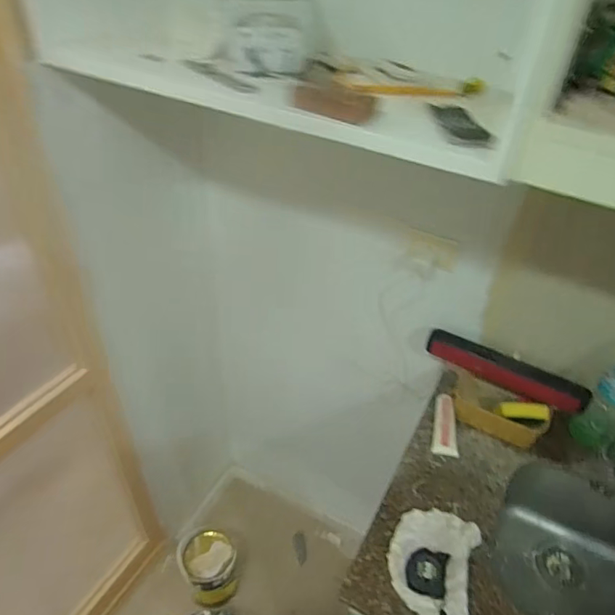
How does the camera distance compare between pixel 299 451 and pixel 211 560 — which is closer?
pixel 211 560

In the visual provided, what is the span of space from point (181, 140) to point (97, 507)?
1148 millimetres

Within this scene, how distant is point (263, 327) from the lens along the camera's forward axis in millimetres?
1702

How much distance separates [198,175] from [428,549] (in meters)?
1.089

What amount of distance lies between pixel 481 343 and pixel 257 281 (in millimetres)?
802

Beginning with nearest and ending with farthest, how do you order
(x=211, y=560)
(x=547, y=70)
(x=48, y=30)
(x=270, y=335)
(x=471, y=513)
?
(x=547, y=70) < (x=48, y=30) < (x=471, y=513) < (x=211, y=560) < (x=270, y=335)

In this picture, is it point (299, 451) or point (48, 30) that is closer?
point (48, 30)

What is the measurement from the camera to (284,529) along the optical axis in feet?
5.849

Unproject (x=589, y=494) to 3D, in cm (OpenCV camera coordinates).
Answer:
(76.0, 50.5, 122.3)

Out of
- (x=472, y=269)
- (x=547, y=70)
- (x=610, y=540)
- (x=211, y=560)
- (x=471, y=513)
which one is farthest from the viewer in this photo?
(x=211, y=560)

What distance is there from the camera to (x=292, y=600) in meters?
1.661

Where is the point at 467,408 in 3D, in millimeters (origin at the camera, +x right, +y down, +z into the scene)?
(350, 220, 1019)

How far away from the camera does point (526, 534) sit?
1.082 meters

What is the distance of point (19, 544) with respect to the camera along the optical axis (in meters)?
1.320

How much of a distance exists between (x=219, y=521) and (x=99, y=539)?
16.95 inches

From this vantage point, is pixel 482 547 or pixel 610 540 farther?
pixel 610 540

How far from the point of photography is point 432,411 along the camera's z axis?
41.27 inches

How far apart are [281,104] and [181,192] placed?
80.9 centimetres

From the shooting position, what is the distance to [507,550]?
3.535ft

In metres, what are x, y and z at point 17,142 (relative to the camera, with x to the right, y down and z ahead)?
(-0.473, -0.267, 0.848)

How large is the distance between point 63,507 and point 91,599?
34.0 centimetres

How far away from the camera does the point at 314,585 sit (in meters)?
1.674

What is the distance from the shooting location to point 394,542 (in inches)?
31.99
